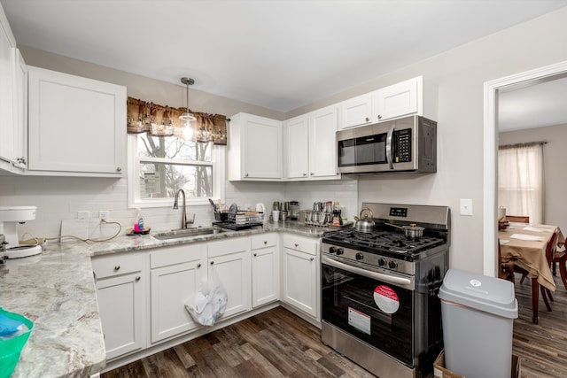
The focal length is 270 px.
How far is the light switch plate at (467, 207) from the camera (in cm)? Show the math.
Endpoints: (466, 198), (466, 216)
Actual size: about 14.0 cm
Size in pixels = 216 - 198 = 18 px
Distance = focal length * actual size / size in pixels = 270 * 14.0 / 18 = 210.0 cm
